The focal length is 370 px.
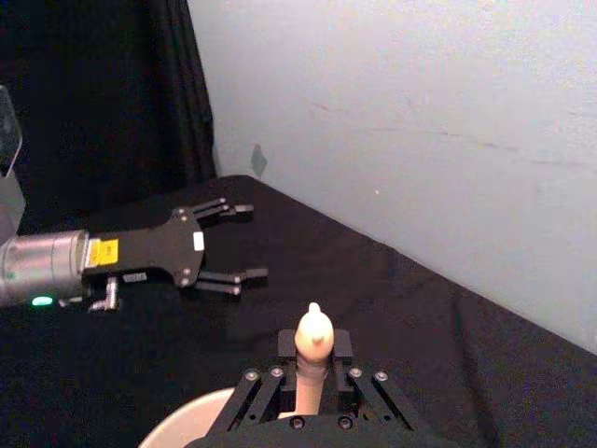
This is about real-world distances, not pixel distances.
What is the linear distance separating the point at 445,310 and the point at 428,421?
0.143 m

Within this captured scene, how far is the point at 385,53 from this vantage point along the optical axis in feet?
1.433

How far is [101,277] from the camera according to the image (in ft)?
0.980

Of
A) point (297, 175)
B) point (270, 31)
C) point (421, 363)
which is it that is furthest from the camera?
point (297, 175)

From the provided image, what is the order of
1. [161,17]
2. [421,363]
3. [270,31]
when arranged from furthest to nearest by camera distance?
[161,17] > [270,31] > [421,363]

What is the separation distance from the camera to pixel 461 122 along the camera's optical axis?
390mm

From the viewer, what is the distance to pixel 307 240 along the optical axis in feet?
1.871

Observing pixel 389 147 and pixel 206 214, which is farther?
pixel 389 147

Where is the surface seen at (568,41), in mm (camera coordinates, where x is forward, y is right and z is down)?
(293, 218, -147)

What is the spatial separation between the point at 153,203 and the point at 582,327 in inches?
27.74

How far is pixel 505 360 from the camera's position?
346 mm

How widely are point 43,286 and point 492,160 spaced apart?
42.4 centimetres

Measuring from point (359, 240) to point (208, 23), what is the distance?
563 mm

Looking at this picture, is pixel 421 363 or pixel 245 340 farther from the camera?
pixel 245 340

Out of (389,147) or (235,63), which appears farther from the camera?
(235,63)

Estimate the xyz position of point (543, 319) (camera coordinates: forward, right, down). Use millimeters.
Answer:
(387, 262, 101)

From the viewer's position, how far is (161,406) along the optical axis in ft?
1.073

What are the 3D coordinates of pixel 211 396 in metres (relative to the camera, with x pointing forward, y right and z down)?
(0.256, -0.060, 0.120)

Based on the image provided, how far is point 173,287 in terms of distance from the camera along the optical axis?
484mm

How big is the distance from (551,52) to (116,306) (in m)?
0.412

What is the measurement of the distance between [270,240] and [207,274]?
27.7 cm

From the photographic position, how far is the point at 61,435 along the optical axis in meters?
0.308

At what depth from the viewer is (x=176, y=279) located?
29.5 cm
